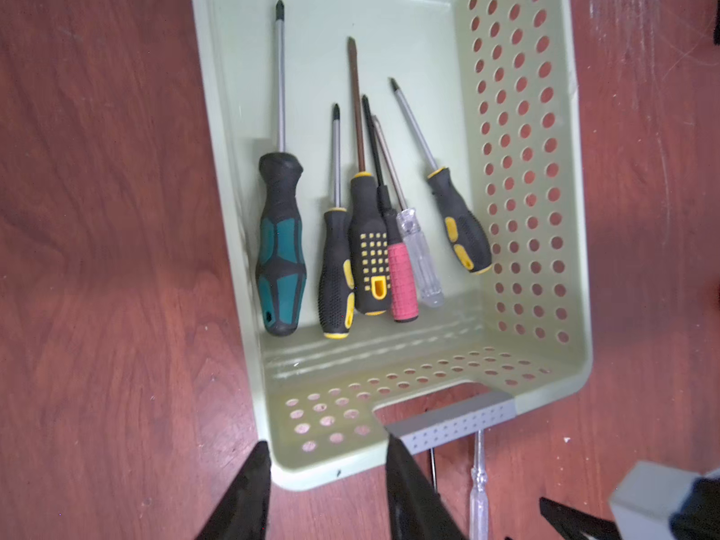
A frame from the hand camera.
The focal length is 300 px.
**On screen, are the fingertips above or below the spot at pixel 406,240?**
Below.

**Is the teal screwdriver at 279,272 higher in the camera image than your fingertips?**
Yes.

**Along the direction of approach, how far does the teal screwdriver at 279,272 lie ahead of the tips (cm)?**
10.2 centimeters.

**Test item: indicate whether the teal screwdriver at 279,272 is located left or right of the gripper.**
Left.

